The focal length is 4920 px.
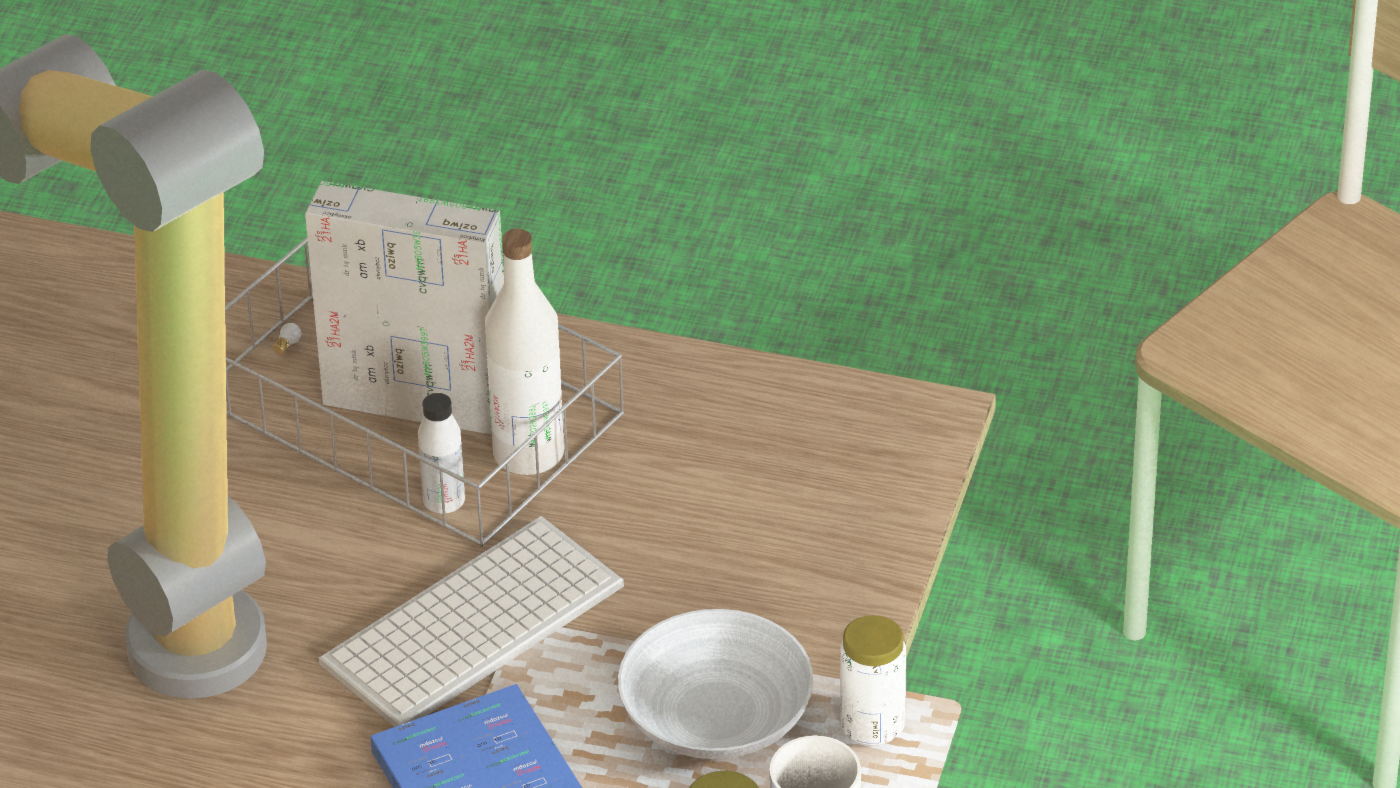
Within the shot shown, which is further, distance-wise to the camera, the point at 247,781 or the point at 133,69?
the point at 133,69

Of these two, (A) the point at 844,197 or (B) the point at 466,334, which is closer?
(B) the point at 466,334

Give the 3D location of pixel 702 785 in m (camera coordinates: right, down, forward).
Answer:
(0.002, 0.375, 4.712)

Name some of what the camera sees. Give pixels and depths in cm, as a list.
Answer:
- bottle (441, 452): 512.5 cm
- bowl (715, 683): 499.0 cm

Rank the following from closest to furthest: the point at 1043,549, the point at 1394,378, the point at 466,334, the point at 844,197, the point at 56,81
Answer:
the point at 56,81 < the point at 466,334 < the point at 1394,378 < the point at 1043,549 < the point at 844,197

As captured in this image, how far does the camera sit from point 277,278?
5360 mm

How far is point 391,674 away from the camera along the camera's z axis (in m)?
4.992

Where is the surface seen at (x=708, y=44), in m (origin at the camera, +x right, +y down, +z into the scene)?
(0.012, -0.490, 6.894)

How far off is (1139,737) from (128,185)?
1.868m

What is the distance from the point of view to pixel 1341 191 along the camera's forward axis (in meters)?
5.915

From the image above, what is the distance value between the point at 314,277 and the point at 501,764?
2.001 feet

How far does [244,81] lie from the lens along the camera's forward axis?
6850 mm

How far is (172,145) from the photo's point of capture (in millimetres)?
4458

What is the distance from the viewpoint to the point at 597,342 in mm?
5247

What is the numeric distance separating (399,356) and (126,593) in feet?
1.458

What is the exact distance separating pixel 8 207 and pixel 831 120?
112.9 centimetres

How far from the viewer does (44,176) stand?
6708 mm

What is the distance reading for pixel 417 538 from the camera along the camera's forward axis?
5159 millimetres
